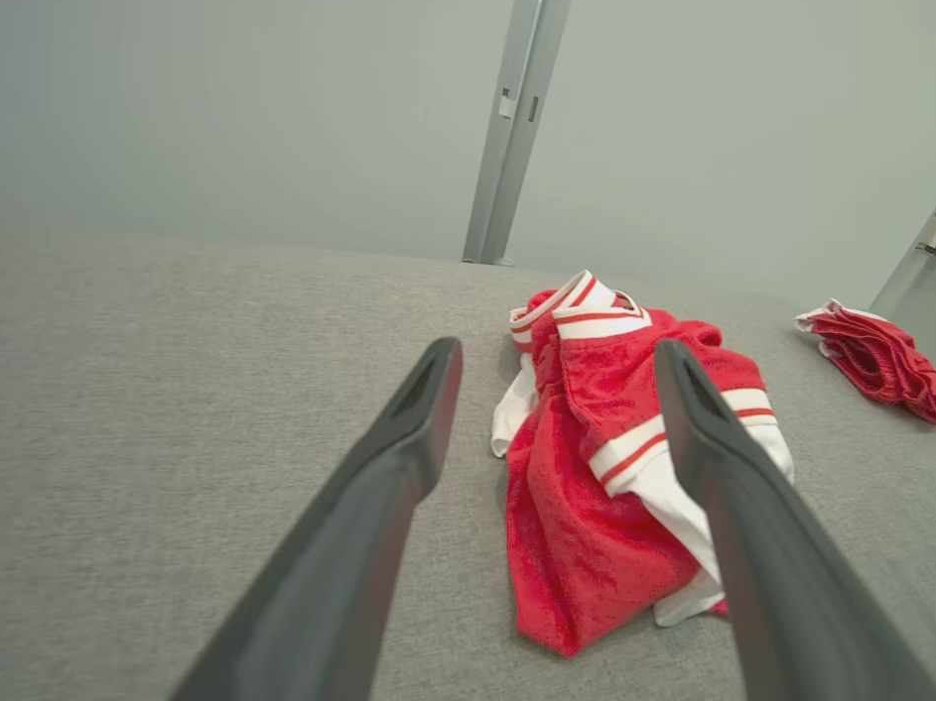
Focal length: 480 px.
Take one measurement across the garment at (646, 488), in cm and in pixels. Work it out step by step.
Actual size ≈ 15.9 cm
Endpoints: (618, 293), (666, 624)
Size in the image = sqrt((666 - 618)^2 + (624 - 293)^2) = 334 px
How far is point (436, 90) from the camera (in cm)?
64.5
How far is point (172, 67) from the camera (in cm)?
54.0
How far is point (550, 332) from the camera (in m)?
0.268
